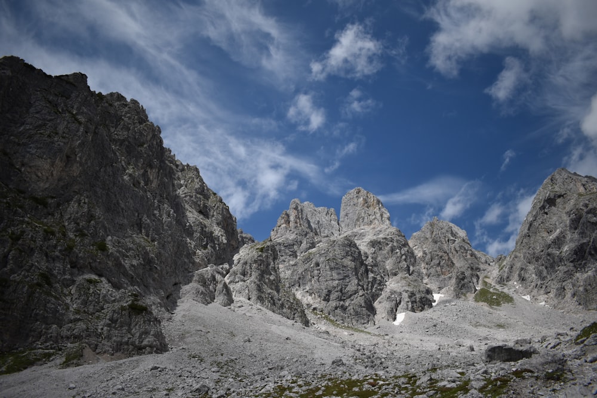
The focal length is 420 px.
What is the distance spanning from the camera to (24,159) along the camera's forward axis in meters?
77.9

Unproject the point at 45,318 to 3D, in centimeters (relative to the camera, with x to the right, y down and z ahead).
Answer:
(-3510, 1666, 5875)

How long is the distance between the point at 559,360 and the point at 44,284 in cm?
6471

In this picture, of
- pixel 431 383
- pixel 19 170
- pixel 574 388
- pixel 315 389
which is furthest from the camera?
pixel 19 170

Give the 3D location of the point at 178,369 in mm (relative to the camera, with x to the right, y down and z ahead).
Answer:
(-15442, 21950, 54594)

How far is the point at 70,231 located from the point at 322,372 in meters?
52.3

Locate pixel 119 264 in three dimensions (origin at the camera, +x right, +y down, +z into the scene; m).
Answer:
(-33.83, 12.39, 79.81)

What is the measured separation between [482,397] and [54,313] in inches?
2236

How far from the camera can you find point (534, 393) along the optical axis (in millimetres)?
26188

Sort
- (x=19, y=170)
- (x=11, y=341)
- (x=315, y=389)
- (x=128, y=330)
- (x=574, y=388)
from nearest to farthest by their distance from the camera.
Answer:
(x=574, y=388) → (x=315, y=389) → (x=11, y=341) → (x=128, y=330) → (x=19, y=170)

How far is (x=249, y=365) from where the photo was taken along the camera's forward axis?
213 ft

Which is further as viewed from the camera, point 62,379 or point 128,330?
point 128,330

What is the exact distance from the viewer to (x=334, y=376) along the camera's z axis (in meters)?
49.0

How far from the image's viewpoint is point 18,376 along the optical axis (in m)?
47.2

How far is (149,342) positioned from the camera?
2534 inches

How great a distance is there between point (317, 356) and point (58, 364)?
41.7m

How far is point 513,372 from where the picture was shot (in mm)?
31844

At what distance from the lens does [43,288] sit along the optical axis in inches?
2429

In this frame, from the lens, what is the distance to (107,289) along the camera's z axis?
69.2m

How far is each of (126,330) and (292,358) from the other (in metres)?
26.6

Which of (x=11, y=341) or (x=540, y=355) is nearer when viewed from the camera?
(x=540, y=355)

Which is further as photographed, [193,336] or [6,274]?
[193,336]

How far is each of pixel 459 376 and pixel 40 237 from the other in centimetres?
6445
